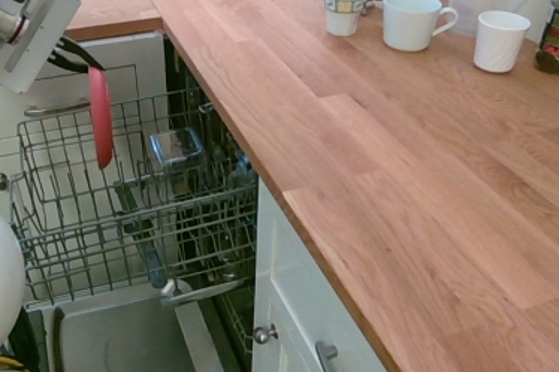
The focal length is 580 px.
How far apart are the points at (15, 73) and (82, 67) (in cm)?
11.4
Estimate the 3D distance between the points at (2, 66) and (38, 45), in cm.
6.8
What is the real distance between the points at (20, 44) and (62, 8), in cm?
9.2
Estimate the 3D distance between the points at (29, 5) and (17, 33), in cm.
5.0
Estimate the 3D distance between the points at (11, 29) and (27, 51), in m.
0.060
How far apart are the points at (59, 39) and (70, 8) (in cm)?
6.0
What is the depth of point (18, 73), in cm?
98.1
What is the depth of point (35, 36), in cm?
96.3
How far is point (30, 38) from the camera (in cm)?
96.1
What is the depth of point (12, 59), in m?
0.968
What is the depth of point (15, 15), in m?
0.915
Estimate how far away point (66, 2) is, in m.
0.957
